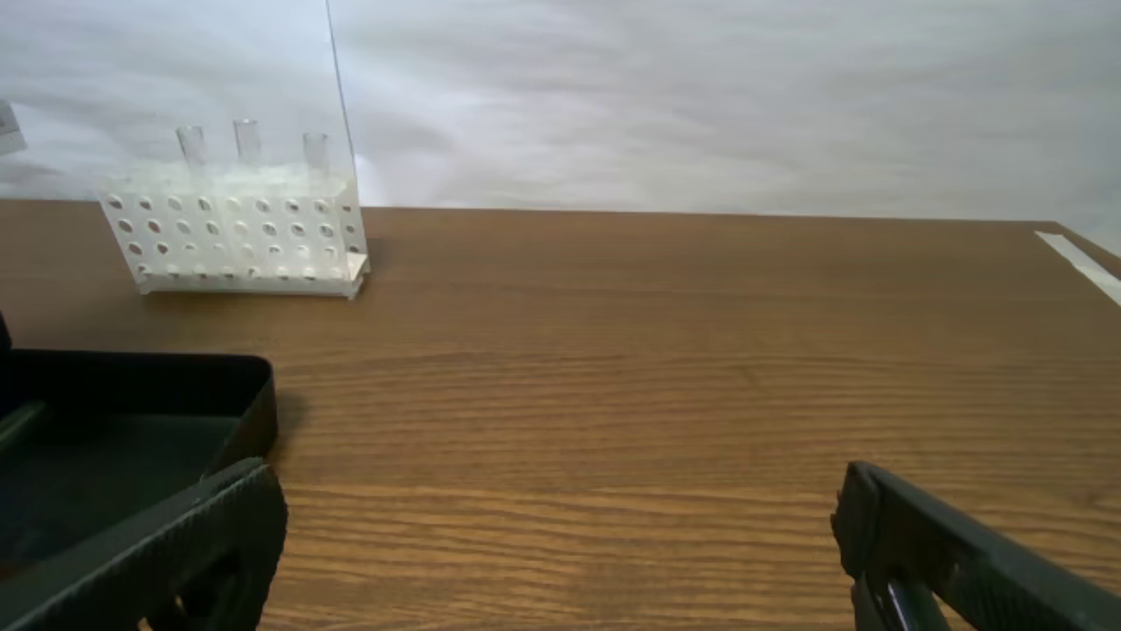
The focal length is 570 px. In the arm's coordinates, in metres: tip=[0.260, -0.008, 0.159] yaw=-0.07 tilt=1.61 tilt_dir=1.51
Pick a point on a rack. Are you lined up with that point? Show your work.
Rack: pixel (237, 237)
Spot straight below the gripper: below the image
Error right in the image ~ -0.270 m
Error up in the image ~ 0.320 m
Image right, in the arm's axes = (cos(yaw), sin(yaw)) = (cos(-0.07), sin(-0.07)) = (0.998, -0.070)
Image up, in the arm's axes = (-sin(yaw), cos(yaw)) = (0.070, 0.998)
Move = error right * image right + error up * image up = -0.270 * (0.998, -0.070) + 0.320 * (0.070, 0.998) = (-0.247, 0.338) m
Target = tip + move = (0.260, -0.008) + (-0.247, 0.338) = (0.013, 0.330) m
Length of the move = sqrt((-0.247)**2 + 0.338**2) = 0.419 m
Lined up (within 0.02 m)? 0.419 >= 0.02, so no
